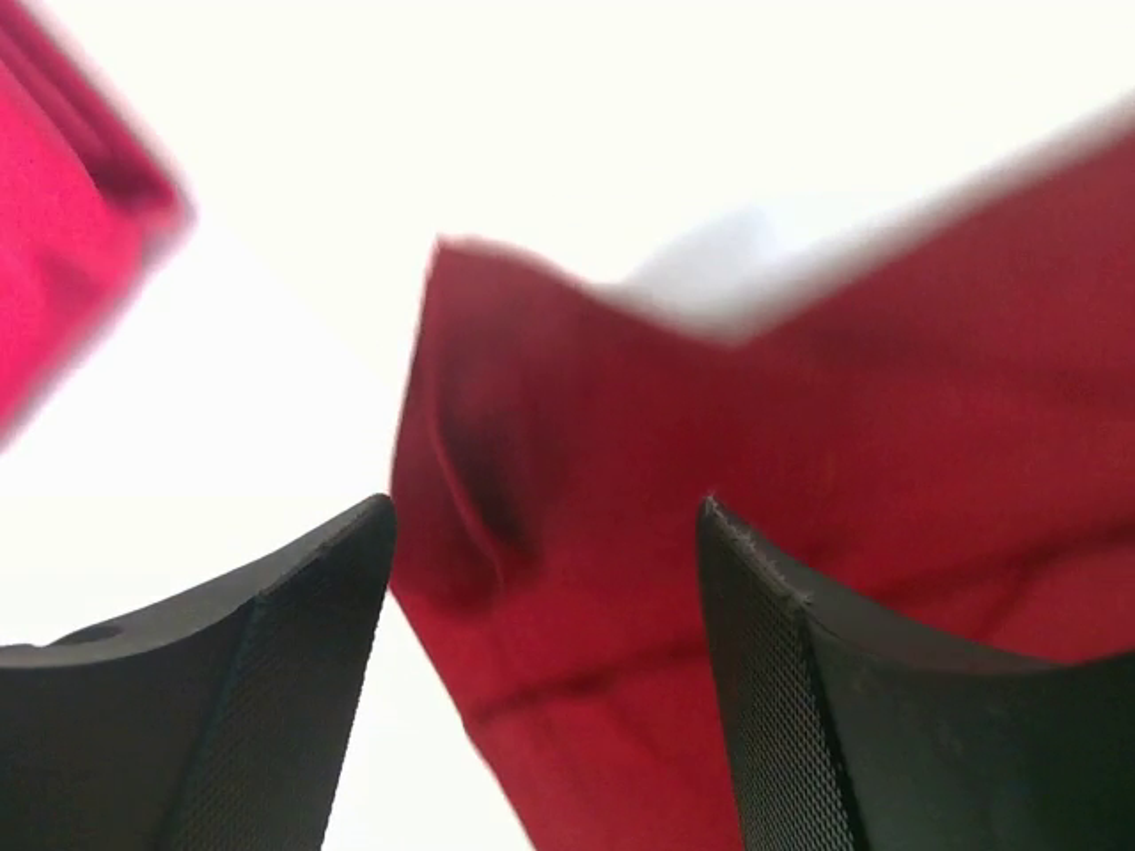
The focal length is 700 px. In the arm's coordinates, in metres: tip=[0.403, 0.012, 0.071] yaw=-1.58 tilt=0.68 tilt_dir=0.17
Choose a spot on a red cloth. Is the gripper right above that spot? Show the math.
Red cloth: pixel (924, 435)
Spot straight below the gripper: (574, 449)
Offset right in the image ≈ 0.094 m
Offset up in the image ≈ 0.008 m
Image right, in the arm's axes = (cos(yaw), sin(yaw)) = (cos(-1.58), sin(-1.58)) = (-0.009, -1.000)
Image up, in the arm's axes = (-sin(yaw), cos(yaw)) = (1.000, -0.009)
Move = offset right × image right + offset up × image up = 0.094 × (-0.009, -1.000) + 0.008 × (1.000, -0.009) = (0.007, -0.094) m
New position = tip + move = (0.403, 0.012) + (0.007, -0.094) = (0.410, -0.082) m
Length of the move = √(0.007² + (-0.094)²) = 0.094 m
Lined up (within 0.02 m)? 0.094 ≥ 0.02, so no
